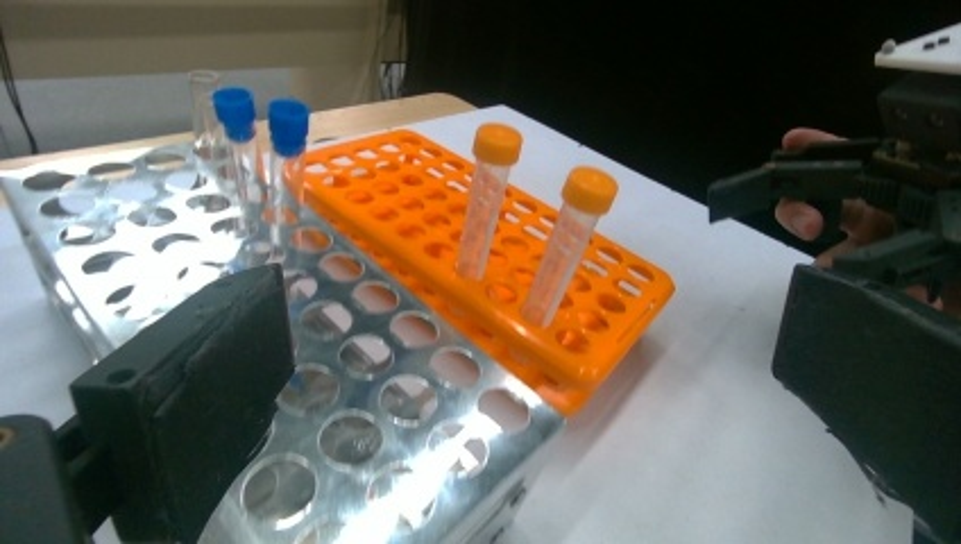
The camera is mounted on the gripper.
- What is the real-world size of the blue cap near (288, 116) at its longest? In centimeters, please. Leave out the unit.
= 2.2
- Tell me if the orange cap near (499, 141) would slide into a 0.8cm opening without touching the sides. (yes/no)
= no
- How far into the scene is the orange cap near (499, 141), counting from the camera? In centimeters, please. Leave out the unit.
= 21.2
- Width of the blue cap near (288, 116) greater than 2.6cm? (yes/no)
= no
